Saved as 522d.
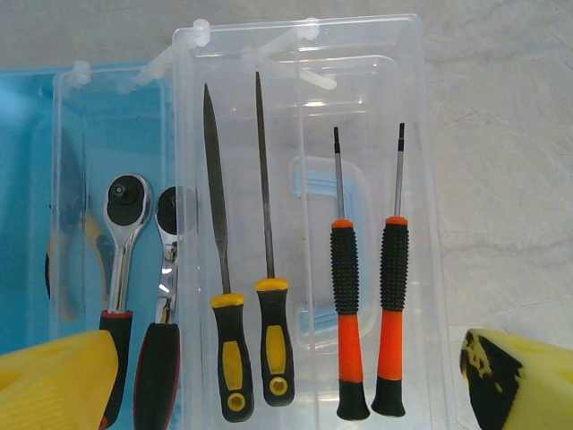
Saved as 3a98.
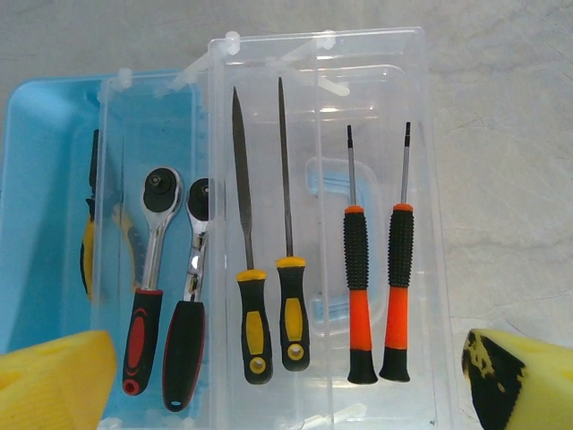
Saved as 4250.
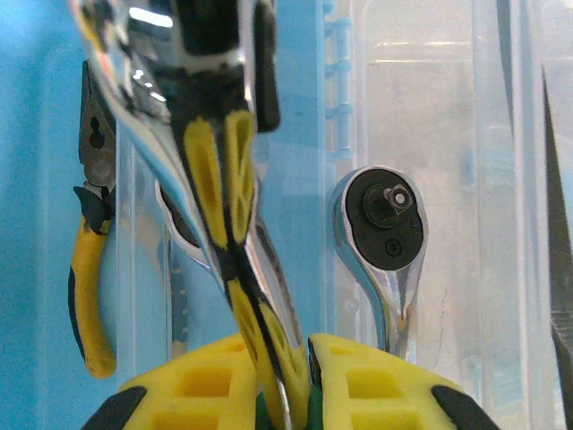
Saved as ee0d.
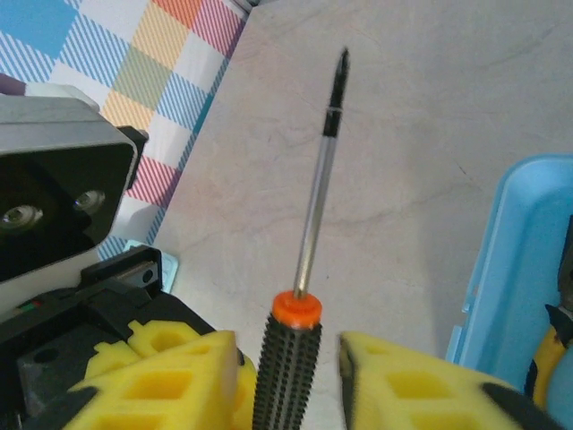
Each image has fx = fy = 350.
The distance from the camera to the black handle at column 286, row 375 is 0.082 meters.
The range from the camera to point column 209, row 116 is 0.685 meters.
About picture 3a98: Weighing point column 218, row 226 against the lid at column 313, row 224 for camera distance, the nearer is point column 218, row 226.
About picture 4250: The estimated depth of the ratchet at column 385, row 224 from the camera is 0.097 meters.
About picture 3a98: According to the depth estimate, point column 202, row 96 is 0.263 meters from the camera.
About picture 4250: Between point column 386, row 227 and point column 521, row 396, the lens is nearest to point column 386, row 227.
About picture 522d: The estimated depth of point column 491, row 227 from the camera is 0.291 meters.
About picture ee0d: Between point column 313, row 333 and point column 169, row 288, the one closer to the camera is point column 313, row 333.
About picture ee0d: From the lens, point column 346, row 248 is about 0.382 meters away.
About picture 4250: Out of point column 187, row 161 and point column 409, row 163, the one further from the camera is point column 409, row 163.
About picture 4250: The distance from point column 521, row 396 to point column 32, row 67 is 0.310 meters.
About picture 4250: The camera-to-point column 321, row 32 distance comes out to 0.120 meters.
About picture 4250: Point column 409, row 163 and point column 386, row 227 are 0.105 meters apart.
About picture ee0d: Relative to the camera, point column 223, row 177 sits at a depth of 0.589 meters.
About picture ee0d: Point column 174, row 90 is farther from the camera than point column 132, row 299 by 0.580 meters.
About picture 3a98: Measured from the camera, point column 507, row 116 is 0.320 meters away.
